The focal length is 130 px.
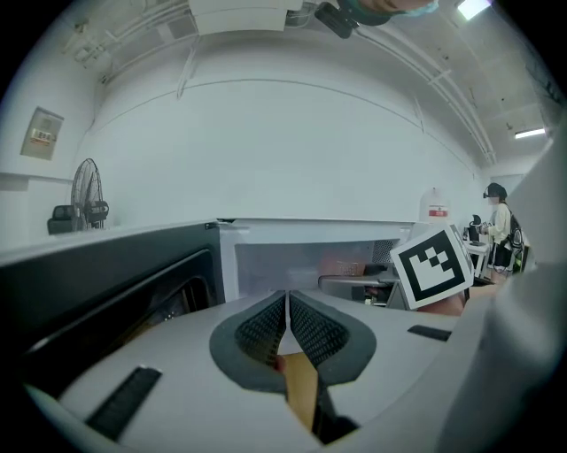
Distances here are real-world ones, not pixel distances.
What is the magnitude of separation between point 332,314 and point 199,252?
102 millimetres

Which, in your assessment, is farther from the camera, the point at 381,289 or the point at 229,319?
the point at 381,289

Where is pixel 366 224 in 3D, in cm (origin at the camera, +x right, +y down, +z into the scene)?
(11.5, -0.2, 17.1)

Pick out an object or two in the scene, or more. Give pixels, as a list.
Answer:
- person (498, 222)

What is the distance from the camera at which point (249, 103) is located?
15.30 inches

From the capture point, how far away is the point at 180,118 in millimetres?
393

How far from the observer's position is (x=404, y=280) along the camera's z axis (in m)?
0.113

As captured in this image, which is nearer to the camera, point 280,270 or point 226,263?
point 226,263

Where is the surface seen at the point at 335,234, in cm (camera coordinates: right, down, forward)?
(6.5, 1.1, 16.5)

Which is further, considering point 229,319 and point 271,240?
point 271,240

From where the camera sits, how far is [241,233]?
0.147m

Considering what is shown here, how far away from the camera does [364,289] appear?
0.488ft

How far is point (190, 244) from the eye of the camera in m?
0.081

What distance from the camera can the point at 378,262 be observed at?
0.801 feet

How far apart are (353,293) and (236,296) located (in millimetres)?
152

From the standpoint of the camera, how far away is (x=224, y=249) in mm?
145

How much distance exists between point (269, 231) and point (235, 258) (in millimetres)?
53

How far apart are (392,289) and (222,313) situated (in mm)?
180
